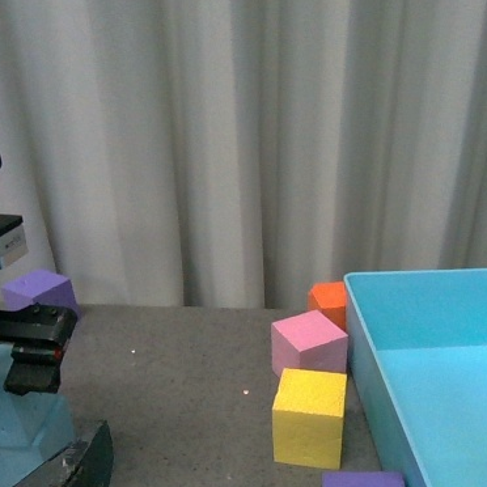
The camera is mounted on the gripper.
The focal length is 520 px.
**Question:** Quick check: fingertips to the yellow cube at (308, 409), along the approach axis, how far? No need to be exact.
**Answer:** It's 10 in.

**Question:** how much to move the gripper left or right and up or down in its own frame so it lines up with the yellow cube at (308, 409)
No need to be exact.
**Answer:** Shift 1 in right and 8 in down.

